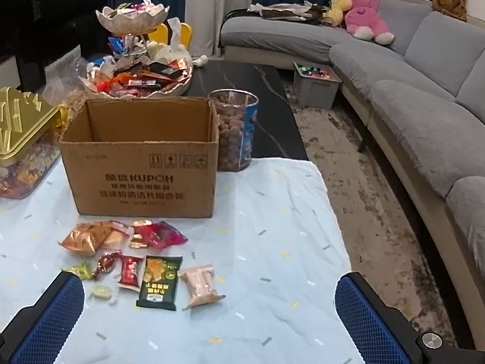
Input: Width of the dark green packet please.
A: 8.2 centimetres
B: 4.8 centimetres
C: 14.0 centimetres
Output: B
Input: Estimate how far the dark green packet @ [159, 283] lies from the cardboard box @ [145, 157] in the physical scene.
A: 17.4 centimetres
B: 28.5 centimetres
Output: A
